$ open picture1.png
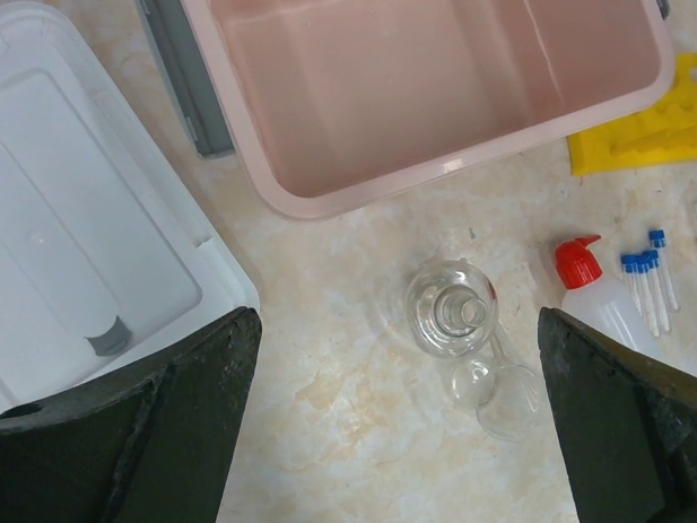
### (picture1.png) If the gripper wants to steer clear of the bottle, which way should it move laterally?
left

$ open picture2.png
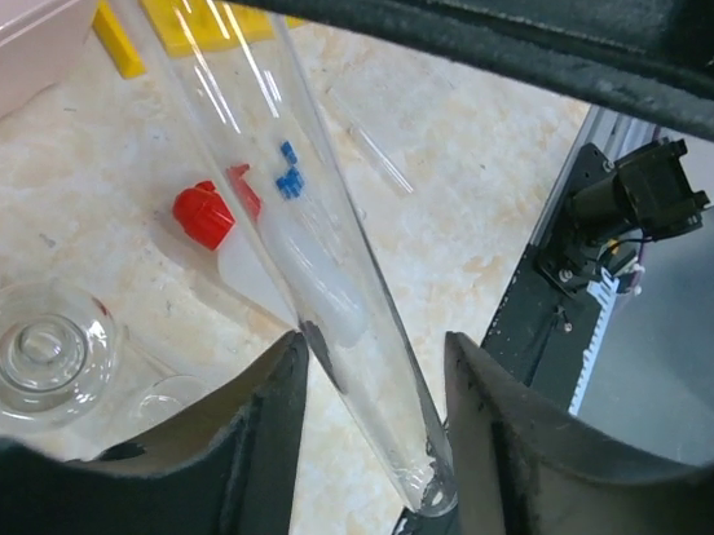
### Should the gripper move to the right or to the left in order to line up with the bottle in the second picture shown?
left

